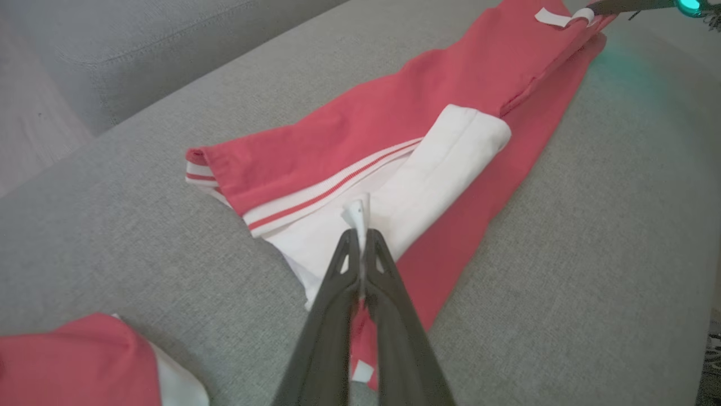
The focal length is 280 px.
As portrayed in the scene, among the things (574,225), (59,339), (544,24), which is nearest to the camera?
(59,339)

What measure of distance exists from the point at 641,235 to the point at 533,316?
0.12 meters

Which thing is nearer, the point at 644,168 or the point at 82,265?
the point at 82,265

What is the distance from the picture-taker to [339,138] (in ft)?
0.60

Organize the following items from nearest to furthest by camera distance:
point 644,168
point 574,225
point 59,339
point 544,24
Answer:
point 59,339 < point 574,225 < point 644,168 < point 544,24

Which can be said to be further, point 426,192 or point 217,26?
point 217,26

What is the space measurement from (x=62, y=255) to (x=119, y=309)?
0.07 m

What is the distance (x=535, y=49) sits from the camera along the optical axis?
0.802 feet

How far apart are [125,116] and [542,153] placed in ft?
1.66

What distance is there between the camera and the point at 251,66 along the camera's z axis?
0.870 feet

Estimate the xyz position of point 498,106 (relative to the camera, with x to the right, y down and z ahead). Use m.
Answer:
(0.103, -0.082, 0.206)

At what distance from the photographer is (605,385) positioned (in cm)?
15.3

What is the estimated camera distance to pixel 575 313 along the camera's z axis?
0.549ft

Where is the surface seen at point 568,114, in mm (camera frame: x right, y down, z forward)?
(186, -91, 241)

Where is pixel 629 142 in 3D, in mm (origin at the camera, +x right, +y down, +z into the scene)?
(245, -66, 241)

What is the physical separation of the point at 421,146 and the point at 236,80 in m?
0.20

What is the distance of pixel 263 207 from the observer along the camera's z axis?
16.2 centimetres

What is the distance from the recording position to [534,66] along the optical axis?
23.1 cm

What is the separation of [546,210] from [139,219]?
280 mm

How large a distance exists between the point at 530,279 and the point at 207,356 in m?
0.19

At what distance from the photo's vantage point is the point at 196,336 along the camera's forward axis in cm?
14.4

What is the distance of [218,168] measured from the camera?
0.16 metres
